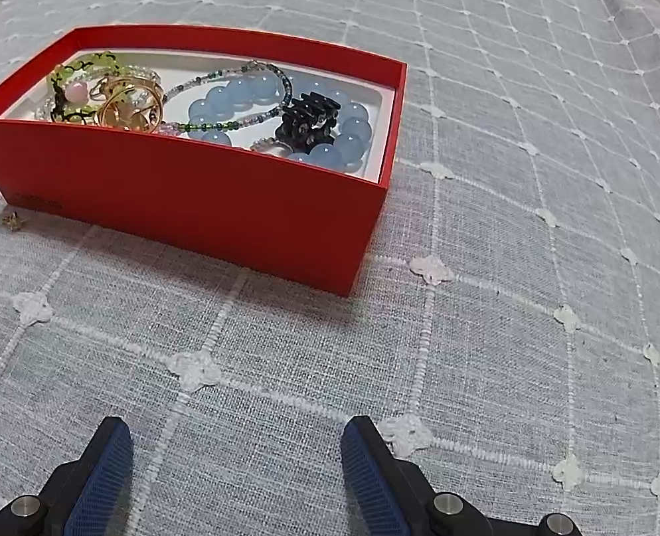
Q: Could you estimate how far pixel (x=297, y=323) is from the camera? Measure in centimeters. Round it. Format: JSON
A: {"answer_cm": 15}
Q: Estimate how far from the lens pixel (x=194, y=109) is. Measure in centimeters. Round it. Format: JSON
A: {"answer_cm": 15}
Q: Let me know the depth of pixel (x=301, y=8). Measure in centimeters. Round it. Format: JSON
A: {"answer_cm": 37}
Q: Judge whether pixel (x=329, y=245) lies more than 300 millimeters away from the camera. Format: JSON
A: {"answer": false}
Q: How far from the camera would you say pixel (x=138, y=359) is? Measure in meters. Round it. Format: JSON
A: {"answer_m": 0.13}
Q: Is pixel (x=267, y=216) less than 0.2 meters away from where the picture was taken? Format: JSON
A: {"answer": true}
